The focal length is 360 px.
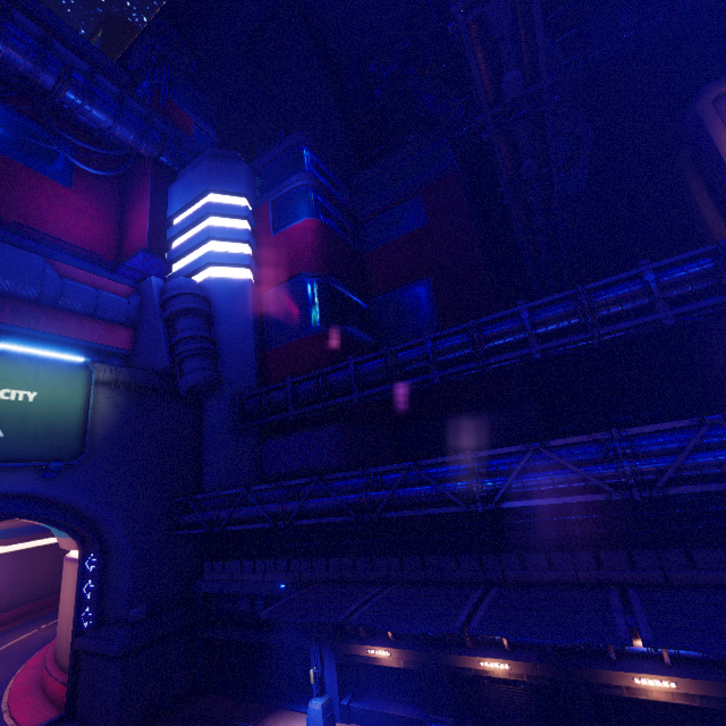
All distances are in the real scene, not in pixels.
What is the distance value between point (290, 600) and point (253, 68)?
68.9 m

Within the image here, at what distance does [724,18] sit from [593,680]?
62.1m

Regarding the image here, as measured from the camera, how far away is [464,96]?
48375 mm

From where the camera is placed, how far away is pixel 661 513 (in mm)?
12352

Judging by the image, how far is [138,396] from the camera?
22688 millimetres

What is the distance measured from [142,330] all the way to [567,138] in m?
35.7

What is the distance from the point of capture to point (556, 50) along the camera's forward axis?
3347 centimetres

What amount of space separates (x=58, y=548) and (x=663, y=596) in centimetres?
6596

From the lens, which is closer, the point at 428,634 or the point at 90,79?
the point at 428,634

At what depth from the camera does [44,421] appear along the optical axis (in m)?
18.2

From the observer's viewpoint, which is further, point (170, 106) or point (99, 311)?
point (170, 106)

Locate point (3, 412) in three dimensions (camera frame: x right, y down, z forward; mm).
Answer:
(-16752, 2302, 16938)

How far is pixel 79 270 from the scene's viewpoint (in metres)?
24.0

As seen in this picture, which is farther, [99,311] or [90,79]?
[90,79]

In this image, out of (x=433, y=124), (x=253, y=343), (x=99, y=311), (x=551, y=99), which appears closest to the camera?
(x=551, y=99)

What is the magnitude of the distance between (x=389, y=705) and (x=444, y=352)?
16276mm

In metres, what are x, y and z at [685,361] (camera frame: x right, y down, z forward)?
(20.70, -0.11, 23.28)

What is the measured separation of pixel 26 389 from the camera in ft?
58.6

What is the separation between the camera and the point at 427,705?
1527 cm

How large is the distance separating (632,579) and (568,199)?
134ft

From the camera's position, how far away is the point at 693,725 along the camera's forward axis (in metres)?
11.5

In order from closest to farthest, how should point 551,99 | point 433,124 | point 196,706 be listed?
1. point 551,99
2. point 196,706
3. point 433,124

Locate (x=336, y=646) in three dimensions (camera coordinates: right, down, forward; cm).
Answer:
(-125, 1329, 1705)
